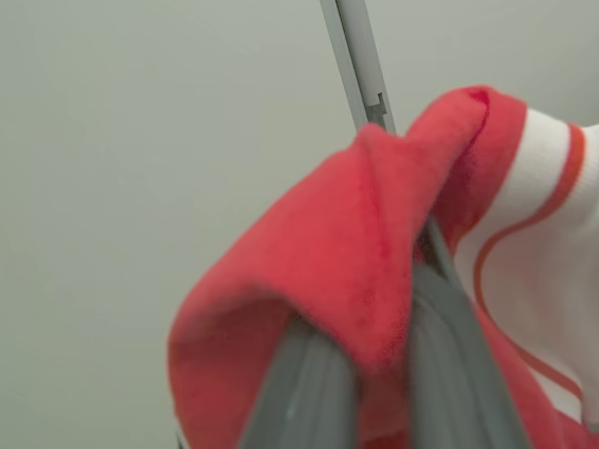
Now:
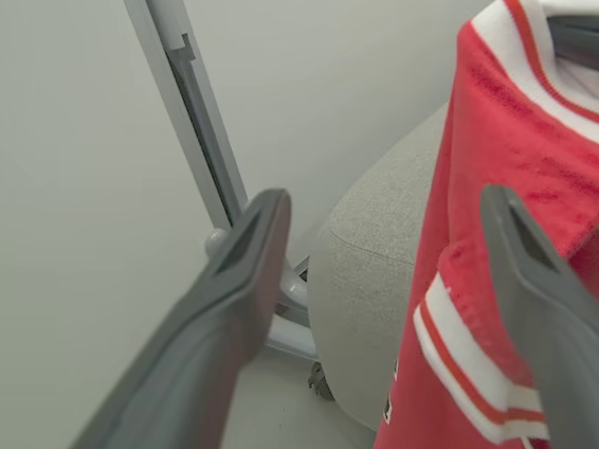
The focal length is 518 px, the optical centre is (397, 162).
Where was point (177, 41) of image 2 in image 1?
[373, 99]
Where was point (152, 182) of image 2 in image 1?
hidden
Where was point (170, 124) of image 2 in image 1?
hidden
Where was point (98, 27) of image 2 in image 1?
[320, 89]
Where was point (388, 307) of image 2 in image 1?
hidden
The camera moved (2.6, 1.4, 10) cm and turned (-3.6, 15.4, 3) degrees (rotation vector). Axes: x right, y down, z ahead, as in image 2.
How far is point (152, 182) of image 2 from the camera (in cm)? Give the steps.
Same point in image 1: hidden, so can't triangulate
Estimated depth ≈ 63.2 cm
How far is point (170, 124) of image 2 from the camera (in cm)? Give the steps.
Same point in image 1: hidden, so can't triangulate
Estimated depth ≈ 64.7 cm
